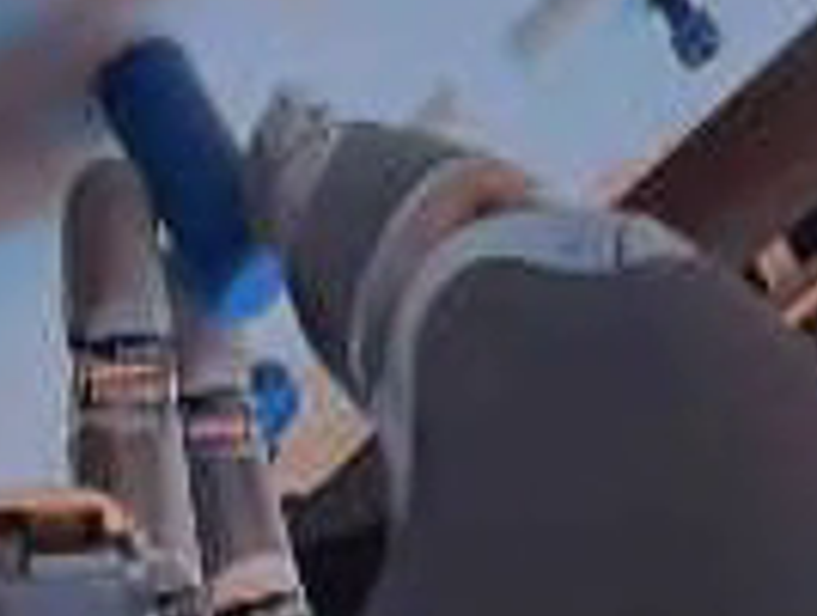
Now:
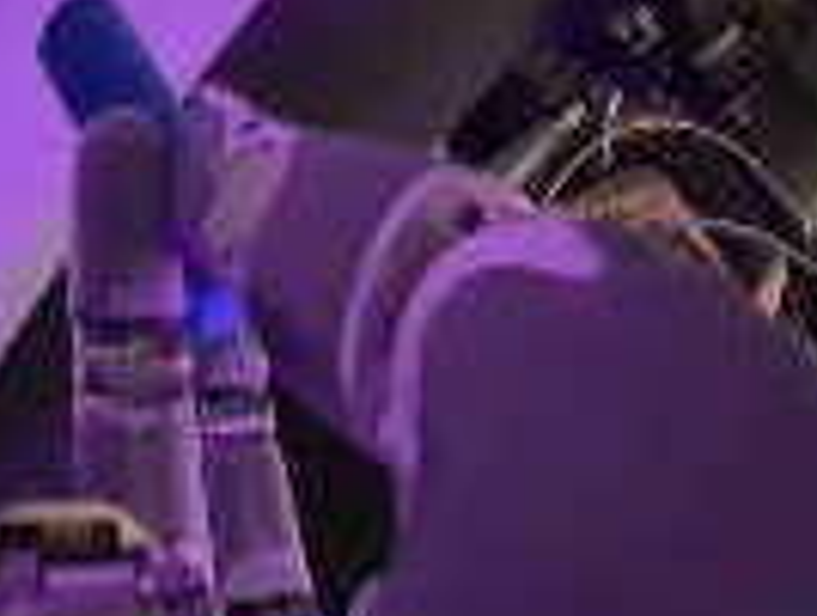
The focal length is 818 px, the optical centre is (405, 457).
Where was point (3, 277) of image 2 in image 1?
[607, 177]
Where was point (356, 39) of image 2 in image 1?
out of view
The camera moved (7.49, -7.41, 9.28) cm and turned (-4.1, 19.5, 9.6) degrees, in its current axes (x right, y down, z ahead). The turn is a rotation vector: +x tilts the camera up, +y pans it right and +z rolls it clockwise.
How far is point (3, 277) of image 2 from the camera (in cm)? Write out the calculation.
In image 1: (607, 177)
Lens distortion: too large to triangulate
Estimated depth ≈ 22.5 cm
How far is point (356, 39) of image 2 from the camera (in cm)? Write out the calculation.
In image 1: out of view, so can't triangulate
Estimated depth ≈ 32.7 cm
